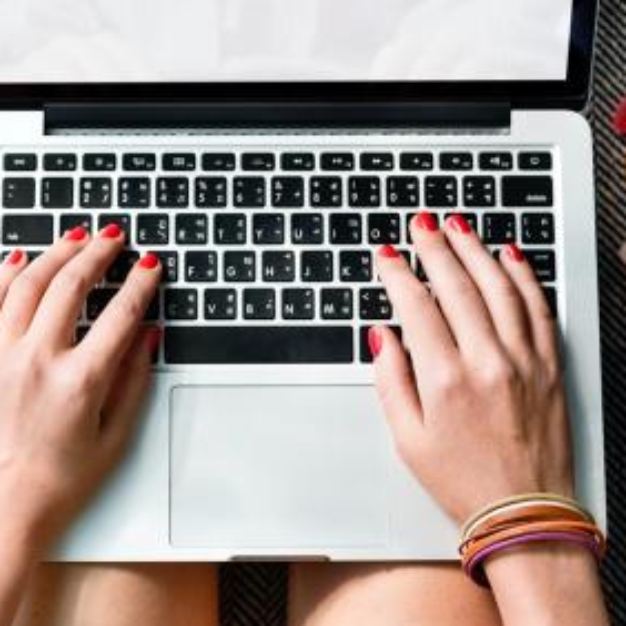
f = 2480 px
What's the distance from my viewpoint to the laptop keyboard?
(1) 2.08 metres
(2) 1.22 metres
2
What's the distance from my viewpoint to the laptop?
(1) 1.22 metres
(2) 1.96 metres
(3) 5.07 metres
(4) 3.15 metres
1
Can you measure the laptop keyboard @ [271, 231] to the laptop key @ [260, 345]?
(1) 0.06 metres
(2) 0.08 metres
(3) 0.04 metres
1
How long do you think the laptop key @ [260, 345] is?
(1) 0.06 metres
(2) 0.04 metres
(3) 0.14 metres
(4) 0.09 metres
4
